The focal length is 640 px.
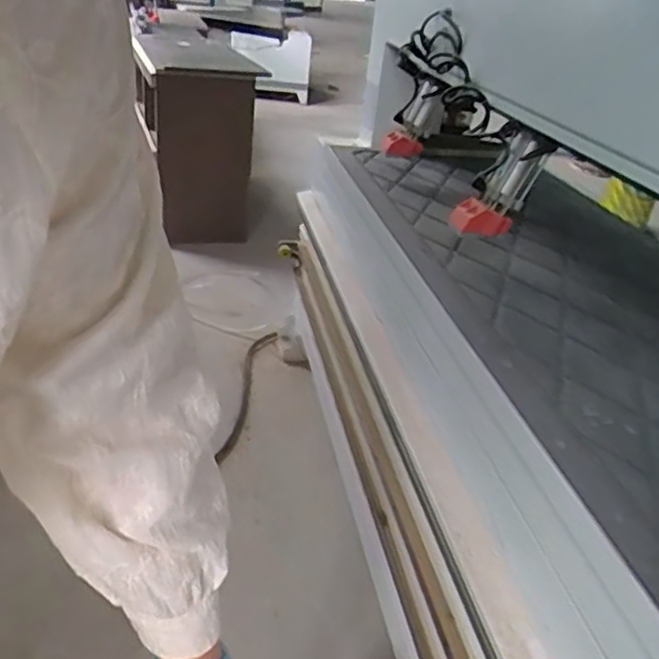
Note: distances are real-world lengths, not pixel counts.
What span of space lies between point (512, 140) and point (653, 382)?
44.8 centimetres

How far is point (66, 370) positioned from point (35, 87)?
0.14 m

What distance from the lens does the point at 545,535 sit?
713mm

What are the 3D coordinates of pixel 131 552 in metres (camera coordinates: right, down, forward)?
(-0.119, 0.133, 0.384)

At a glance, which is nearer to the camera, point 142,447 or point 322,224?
point 142,447

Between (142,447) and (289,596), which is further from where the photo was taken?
(289,596)

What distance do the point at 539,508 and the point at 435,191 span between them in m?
1.00

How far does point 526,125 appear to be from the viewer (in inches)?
41.24

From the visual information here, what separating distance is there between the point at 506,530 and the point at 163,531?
0.54 metres

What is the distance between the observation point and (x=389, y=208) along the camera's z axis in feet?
4.45

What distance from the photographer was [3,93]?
18.8 cm

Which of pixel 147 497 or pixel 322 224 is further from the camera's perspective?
pixel 322 224

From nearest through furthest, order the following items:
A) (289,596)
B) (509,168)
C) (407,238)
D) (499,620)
1. (499,620)
2. (509,168)
3. (407,238)
4. (289,596)

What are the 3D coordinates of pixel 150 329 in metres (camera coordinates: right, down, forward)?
(-0.093, 0.000, 0.333)

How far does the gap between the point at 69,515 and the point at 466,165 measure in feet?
4.95

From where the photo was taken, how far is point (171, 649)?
1.395ft

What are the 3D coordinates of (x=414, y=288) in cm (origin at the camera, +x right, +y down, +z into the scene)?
(14.8, -7.2, 111.3)

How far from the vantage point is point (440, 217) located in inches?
50.95

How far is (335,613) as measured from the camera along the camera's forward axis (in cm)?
137.2

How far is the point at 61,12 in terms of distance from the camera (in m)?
0.19

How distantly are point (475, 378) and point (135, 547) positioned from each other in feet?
1.92

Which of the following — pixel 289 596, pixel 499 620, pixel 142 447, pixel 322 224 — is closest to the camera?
pixel 142 447

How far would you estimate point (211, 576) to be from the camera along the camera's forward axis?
433 millimetres
